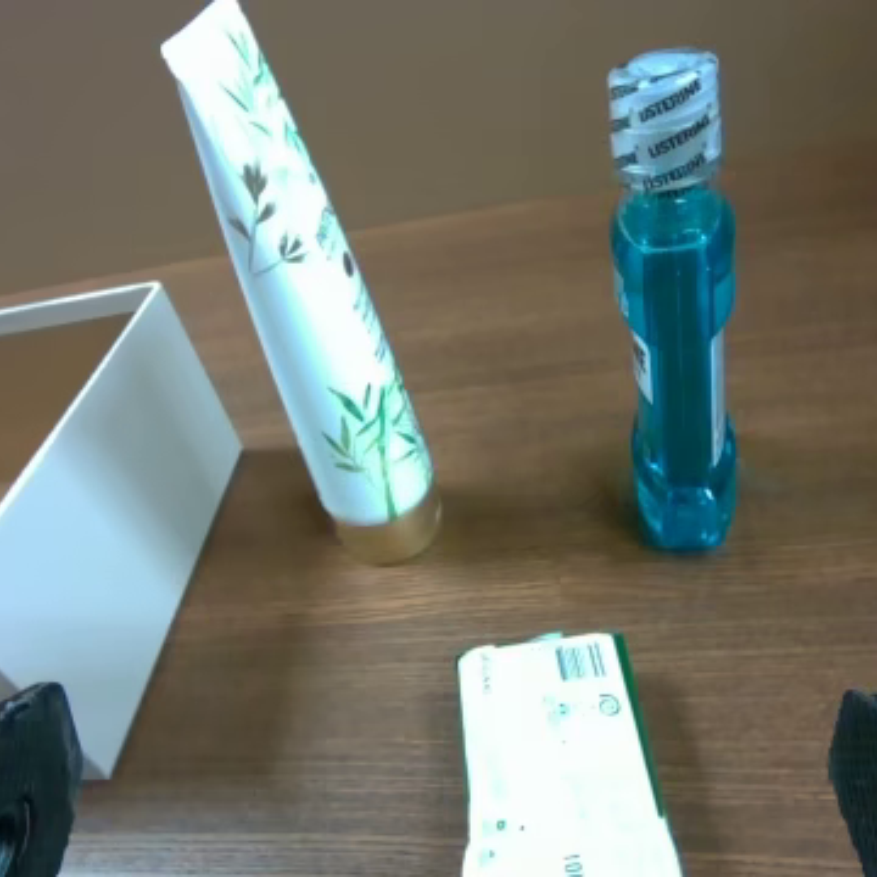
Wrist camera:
[INFO] EE vertical move in image to aim at the bottle near (673, 227): Up.
[INFO] gripper tip distance to the box near (566, 814): 5.5 in.
[INFO] the bottle near (673, 227) left/right of gripper: Right.
